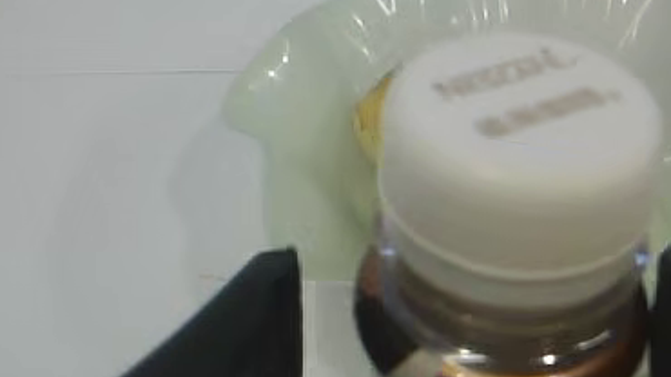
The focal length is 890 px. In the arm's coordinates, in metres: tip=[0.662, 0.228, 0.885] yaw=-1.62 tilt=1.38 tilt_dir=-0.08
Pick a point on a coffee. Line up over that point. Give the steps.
Coffee: pixel (517, 162)
Where the gripper would land: (479, 313)
Gap right in the picture ≈ 0.000 m
Gap up in the picture ≈ -0.012 m (measured parallel to the ground, though from here the point appears above the landing spot)
Picture right, in the arm's axes = (cos(yaw), sin(yaw)) = (cos(-1.62), sin(-1.62)) = (-0.049, -0.999)
Picture up, in the arm's axes = (-sin(yaw), cos(yaw)) = (0.999, -0.049)
Move = gap right × picture right + gap up × picture up = 0.000 × (-0.049, -0.999) + (-0.012) × (0.999, -0.049) = (-0.012, 0.001) m
New position = tip + move = (0.662, 0.228) + (-0.012, 0.001) = (0.650, 0.229) m
Length of the move = √((-0.012)² + 0.001²) = 0.012 m
Lined up to begin with (within 0.02 m)? 0.012 < 0.02, so yes
